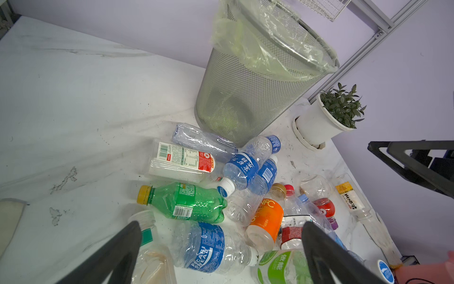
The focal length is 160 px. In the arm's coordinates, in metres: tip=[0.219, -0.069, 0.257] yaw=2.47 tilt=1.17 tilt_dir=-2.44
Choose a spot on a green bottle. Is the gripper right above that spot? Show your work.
Green bottle: pixel (183, 201)
Where the gripper would land: (165, 256)
Error right in the picture ≈ 0.014 m
Error up in the picture ≈ 0.074 m
Picture right, in the arm's axes = (cos(yaw), sin(yaw)) = (cos(2.47), sin(2.47)) = (-0.783, 0.622)
Picture up, in the arm's axes = (-sin(yaw), cos(yaw)) = (-0.622, -0.783)
Move = error right × picture right + error up × picture up = 0.014 × (-0.783, 0.622) + 0.074 × (-0.622, -0.783) = (-0.057, -0.049) m
Goal = tip + move = (0.219, -0.069) + (-0.057, -0.049) = (0.162, -0.118) m
Length of the move = √((-0.057)² + (-0.049)²) = 0.075 m
Lined up (within 0.02 m)? 0.075 ≥ 0.02, so no
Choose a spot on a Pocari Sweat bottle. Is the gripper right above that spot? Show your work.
Pocari Sweat bottle: pixel (242, 168)
Where the gripper would land: (165, 256)
Error right in the picture ≈ 0.111 m
Error up in the picture ≈ 0.135 m
Picture right, in the arm's axes = (cos(yaw), sin(yaw)) = (cos(2.47), sin(2.47)) = (-0.783, 0.622)
Picture up, in the arm's axes = (-sin(yaw), cos(yaw)) = (-0.622, -0.783)
Move = error right × picture right + error up × picture up = 0.111 × (-0.783, 0.622) + 0.135 × (-0.622, -0.783) = (-0.171, -0.037) m
Goal = tip + move = (0.219, -0.069) + (-0.171, -0.037) = (0.048, -0.106) m
Length of the move = √((-0.171)² + (-0.037)²) = 0.175 m
Lined up (within 0.02 m)? 0.175 ≥ 0.02, so no
